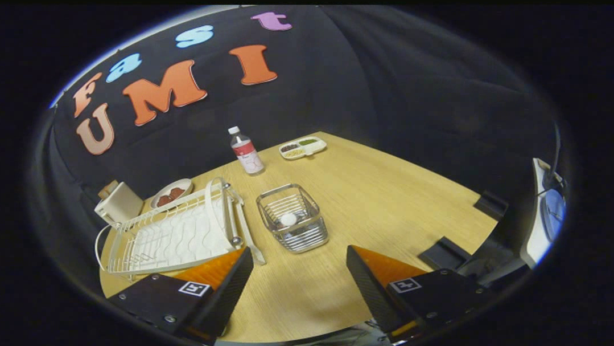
Q: How far is the wooden worktop located at (378, 202) from where the picture was taken?
A: 0.346 m
Q: What depth does the camera see the white dish rack located at (173, 236) at?
A: 0.343 m
Q: What is the depth value of point (219, 157)?
A: 0.737 m
Q: What distance is point (318, 248) from the camera at?
A: 0.274 m
